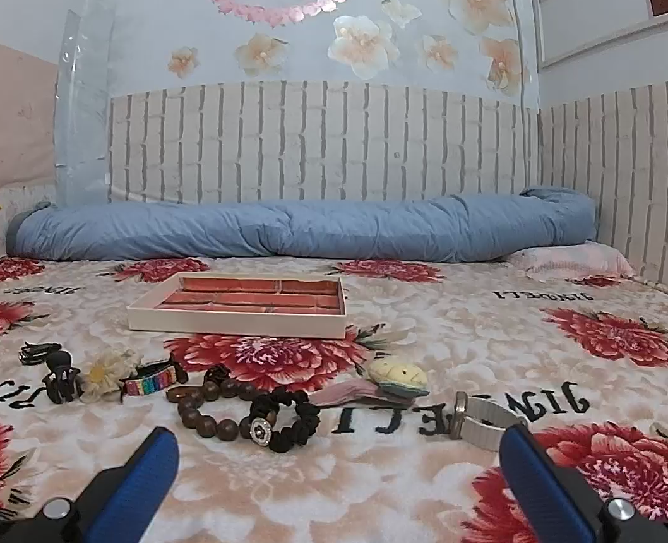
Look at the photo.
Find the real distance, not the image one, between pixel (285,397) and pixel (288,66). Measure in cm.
139.4
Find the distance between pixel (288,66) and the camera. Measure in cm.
137.1
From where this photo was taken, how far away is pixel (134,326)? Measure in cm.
52.1
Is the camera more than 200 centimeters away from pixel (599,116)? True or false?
False.
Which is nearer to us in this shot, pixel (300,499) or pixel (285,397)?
pixel (300,499)
